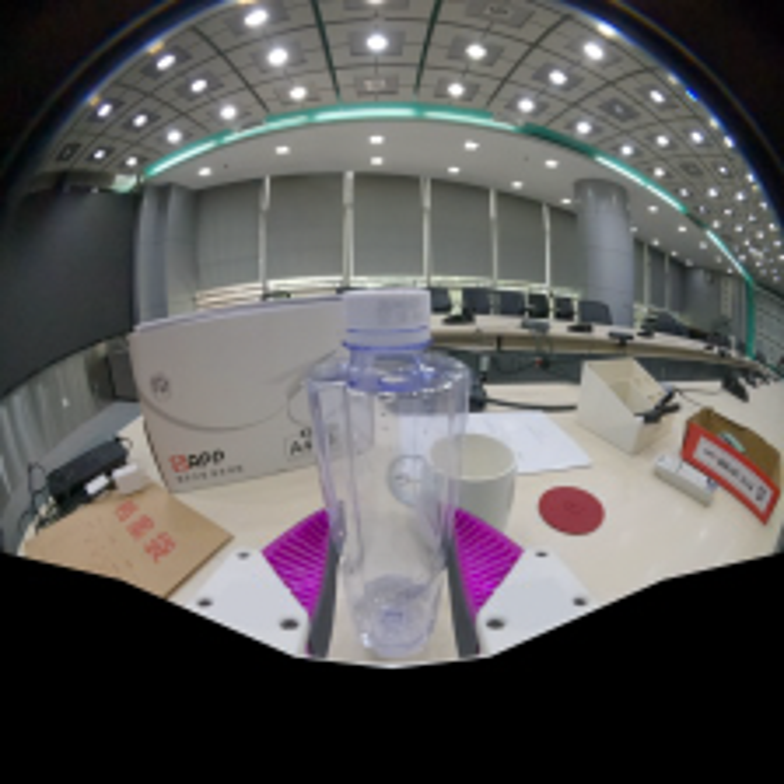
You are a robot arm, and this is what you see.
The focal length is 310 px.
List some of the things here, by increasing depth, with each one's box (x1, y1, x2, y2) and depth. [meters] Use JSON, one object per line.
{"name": "white mug", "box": [430, 434, 518, 532], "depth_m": 0.284}
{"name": "red round coaster", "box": [539, 486, 606, 536], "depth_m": 0.301}
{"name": "white cardboard box", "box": [130, 298, 343, 490], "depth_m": 0.322}
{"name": "white open box", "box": [578, 360, 672, 455], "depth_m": 0.425}
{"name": "white paper sheet", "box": [466, 413, 592, 472], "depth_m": 0.447}
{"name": "black office chair", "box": [578, 301, 612, 326], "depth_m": 3.162}
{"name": "black office chair", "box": [430, 287, 452, 312], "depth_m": 5.124}
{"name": "black office chair", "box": [462, 287, 490, 315], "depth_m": 5.151}
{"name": "black office chair", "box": [497, 290, 525, 315], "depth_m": 5.212}
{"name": "black office chair", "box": [525, 294, 550, 318], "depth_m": 5.377}
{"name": "black office chair", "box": [553, 298, 574, 322], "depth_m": 5.746}

